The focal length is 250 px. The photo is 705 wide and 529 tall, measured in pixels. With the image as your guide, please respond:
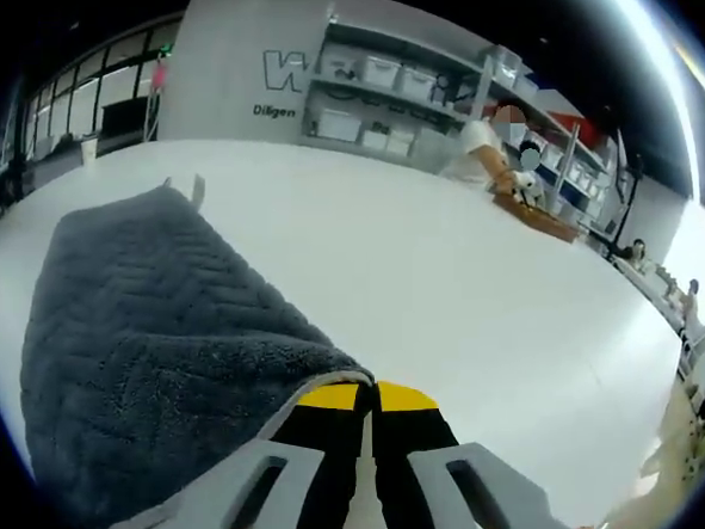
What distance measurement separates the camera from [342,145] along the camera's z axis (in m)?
2.167

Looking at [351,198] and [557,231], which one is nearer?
[351,198]

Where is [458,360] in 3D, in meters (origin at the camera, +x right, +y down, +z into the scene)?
(0.078, 0.070, 0.165)

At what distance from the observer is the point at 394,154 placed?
2.272 meters

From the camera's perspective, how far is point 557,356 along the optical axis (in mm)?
178

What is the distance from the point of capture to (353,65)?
174.4 centimetres

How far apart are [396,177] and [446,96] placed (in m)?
2.309

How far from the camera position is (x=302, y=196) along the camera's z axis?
393mm

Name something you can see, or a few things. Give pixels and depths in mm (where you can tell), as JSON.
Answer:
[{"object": "towel", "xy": [143, 315]}, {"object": "wooden tray", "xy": [537, 217], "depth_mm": 729}]

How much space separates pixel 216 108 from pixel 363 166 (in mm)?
2371

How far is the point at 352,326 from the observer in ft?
0.577

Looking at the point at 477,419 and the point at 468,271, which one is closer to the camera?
the point at 477,419

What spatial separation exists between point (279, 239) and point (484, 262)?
27.6 cm

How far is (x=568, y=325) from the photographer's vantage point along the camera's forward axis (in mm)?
230

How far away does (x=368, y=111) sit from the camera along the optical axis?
224.6cm

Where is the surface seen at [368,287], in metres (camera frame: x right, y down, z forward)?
(0.014, 0.020, 0.221)

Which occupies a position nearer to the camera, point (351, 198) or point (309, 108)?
point (351, 198)

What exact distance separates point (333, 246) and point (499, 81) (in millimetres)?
2908
